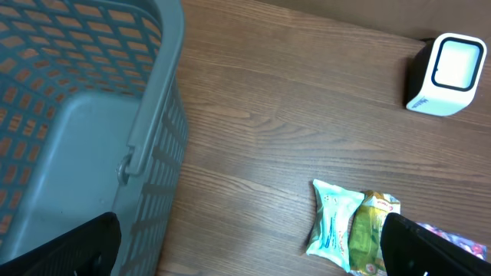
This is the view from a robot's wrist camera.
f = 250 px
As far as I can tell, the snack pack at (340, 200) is 41.5 cm from the camera.
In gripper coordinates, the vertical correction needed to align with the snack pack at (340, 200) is 20.3 cm down.
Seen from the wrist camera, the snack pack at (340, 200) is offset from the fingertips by 15.6 cm right.
